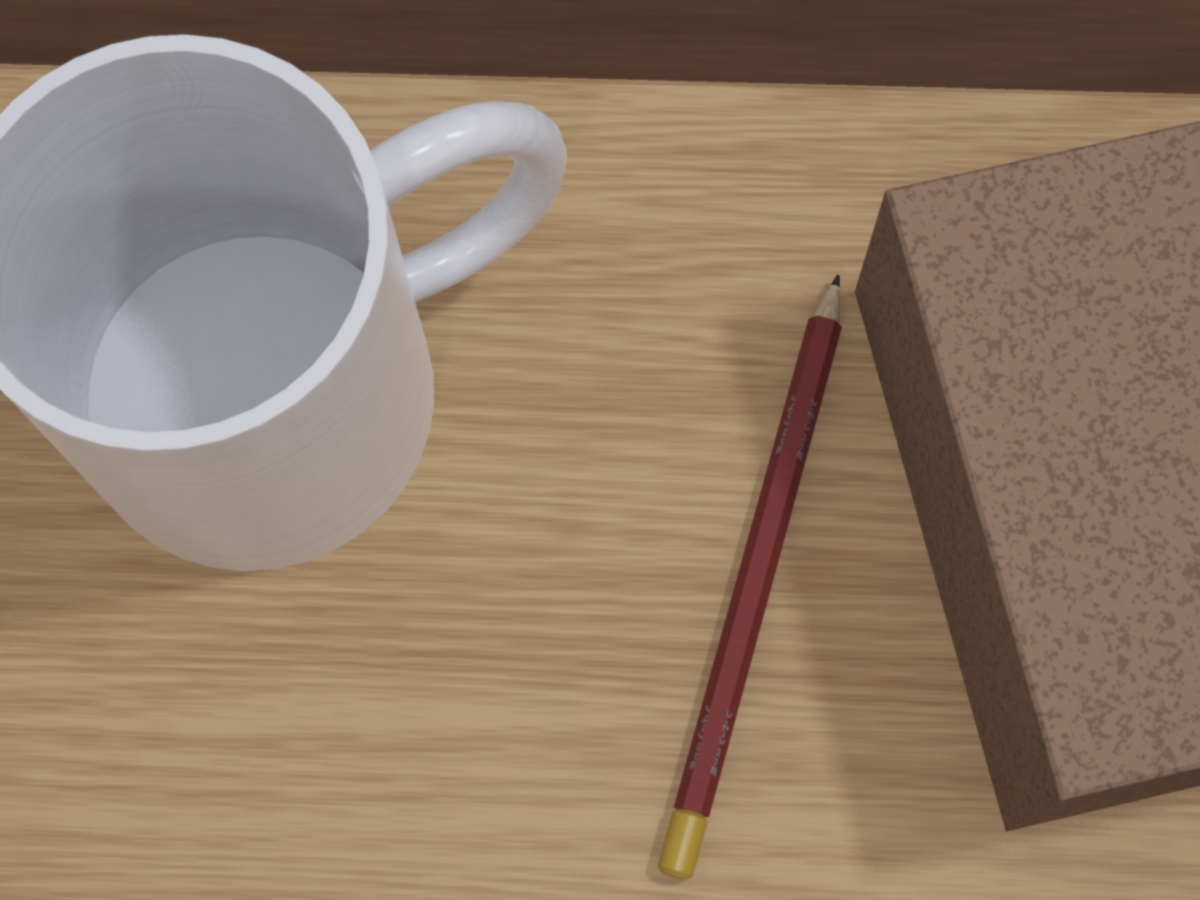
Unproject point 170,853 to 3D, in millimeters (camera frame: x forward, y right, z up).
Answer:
(418, -84, -79)

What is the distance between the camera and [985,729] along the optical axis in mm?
414

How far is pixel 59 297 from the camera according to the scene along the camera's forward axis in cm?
41.2

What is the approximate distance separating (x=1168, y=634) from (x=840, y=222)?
124mm

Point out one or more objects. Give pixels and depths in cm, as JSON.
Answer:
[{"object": "pencil", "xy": [751, 590], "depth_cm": 42.4}]

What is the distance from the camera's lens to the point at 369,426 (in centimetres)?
38.8

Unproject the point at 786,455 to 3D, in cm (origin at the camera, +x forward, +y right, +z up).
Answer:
(43.2, 3.8, -0.1)

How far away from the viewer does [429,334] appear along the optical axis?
1.465 feet

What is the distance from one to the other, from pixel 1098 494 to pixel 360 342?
13.3 centimetres

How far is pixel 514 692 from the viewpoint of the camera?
0.426m

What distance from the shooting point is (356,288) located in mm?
445

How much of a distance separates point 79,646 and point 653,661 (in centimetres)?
11.6

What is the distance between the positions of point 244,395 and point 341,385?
0.086 metres

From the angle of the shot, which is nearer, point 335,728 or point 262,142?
point 262,142

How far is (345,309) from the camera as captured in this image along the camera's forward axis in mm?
444

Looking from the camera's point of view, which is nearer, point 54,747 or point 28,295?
point 28,295

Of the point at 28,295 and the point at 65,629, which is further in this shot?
the point at 65,629

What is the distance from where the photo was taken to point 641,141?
458mm
